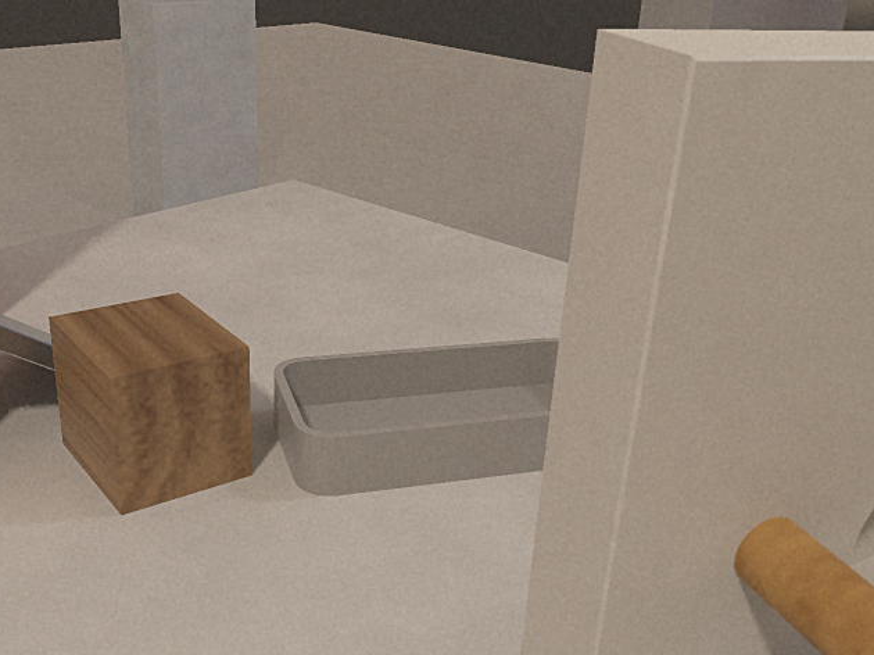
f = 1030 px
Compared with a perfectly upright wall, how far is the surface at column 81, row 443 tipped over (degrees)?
0

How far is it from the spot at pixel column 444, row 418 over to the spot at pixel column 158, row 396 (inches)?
4.1

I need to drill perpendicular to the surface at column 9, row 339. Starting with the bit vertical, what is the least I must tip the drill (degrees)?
89

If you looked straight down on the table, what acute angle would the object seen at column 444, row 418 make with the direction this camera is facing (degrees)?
70

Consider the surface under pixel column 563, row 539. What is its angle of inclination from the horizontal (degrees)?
90

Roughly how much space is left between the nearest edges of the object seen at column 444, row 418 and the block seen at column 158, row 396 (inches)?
0.5

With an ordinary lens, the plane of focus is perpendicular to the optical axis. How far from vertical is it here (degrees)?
23

